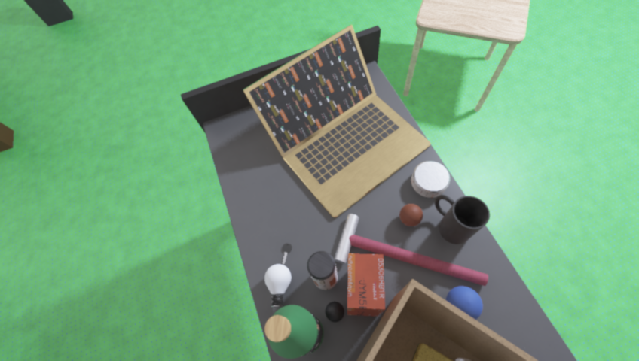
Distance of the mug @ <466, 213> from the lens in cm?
72.6

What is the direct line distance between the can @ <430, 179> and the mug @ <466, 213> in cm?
10.8

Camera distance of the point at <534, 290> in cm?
132.1

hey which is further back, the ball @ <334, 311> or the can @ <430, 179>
can

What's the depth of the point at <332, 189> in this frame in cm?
79.8

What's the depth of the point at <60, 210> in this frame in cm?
166.0

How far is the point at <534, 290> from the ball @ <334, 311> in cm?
109.0

